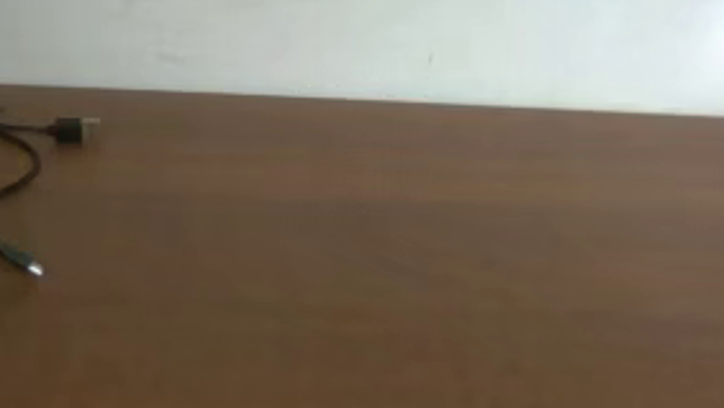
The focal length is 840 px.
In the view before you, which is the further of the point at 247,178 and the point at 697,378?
the point at 247,178

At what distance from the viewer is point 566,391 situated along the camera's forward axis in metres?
0.378

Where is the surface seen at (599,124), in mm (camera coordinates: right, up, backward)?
(174, 59, -644)

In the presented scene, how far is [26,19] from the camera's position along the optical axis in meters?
0.578

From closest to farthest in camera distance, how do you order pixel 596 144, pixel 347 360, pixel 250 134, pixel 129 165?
pixel 347 360 → pixel 129 165 → pixel 250 134 → pixel 596 144

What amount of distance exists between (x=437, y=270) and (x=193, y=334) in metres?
0.138

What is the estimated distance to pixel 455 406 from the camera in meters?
0.360

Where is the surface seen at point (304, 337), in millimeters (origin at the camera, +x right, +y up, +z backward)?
(-28, -62, -386)

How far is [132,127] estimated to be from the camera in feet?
1.829

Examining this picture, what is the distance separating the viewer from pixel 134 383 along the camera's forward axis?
345 mm

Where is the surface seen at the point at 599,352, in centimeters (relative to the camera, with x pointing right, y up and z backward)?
(10.9, -7.0, -40.5)

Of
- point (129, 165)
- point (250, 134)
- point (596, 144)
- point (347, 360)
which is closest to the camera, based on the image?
point (347, 360)

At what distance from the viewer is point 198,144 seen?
0.545m

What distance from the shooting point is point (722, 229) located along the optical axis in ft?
1.711

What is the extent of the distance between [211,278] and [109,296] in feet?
0.172

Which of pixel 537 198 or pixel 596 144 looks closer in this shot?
pixel 537 198

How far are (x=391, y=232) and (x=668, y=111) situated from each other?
308mm

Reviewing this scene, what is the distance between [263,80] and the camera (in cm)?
62.4

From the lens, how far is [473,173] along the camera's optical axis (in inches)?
21.67

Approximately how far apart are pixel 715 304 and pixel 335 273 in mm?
196

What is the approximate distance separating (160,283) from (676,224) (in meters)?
0.309

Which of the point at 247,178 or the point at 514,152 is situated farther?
the point at 514,152

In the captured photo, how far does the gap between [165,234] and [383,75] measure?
25.0 centimetres
